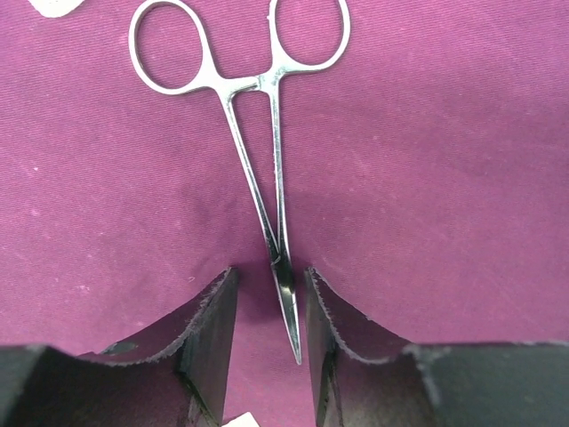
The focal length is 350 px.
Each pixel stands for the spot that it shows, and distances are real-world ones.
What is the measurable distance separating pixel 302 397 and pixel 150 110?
14.8cm

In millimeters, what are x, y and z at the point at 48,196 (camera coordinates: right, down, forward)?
(-96, -8, 136)

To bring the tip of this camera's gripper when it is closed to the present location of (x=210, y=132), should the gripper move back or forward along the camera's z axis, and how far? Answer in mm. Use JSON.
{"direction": "back", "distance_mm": 19}

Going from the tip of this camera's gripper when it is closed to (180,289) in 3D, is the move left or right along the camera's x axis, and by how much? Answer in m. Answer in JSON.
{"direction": "left", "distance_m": 0.039}

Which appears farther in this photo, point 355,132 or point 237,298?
point 237,298

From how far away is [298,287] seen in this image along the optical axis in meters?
0.151

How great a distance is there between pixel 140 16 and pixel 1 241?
10.7 centimetres

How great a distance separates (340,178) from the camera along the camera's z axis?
0.443 ft

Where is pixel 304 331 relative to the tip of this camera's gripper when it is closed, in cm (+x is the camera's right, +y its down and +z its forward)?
(1.5, 2.8, 1.1)

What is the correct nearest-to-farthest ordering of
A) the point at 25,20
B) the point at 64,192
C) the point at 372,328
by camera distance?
1. the point at 372,328
2. the point at 25,20
3. the point at 64,192

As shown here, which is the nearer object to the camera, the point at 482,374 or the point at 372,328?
the point at 482,374

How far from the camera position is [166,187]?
135 mm

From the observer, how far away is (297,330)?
158 mm

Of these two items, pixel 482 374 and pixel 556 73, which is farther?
pixel 556 73

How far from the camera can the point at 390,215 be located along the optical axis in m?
0.141

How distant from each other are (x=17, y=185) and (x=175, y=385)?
0.117 meters

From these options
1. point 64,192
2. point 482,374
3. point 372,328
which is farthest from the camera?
point 64,192

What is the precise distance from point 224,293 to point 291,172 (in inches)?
2.02

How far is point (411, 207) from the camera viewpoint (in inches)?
5.50

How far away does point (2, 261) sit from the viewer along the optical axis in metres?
0.145

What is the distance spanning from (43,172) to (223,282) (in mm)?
83

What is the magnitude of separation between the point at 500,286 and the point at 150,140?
6.27 inches

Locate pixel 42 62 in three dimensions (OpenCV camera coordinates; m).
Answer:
(-0.087, -0.054, 0.120)

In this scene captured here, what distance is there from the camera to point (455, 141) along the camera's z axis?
0.430 ft

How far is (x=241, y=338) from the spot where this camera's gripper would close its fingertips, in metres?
0.037

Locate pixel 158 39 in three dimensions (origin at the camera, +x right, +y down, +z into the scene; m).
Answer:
(-0.045, -0.061, 0.118)

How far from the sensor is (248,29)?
0.385 feet
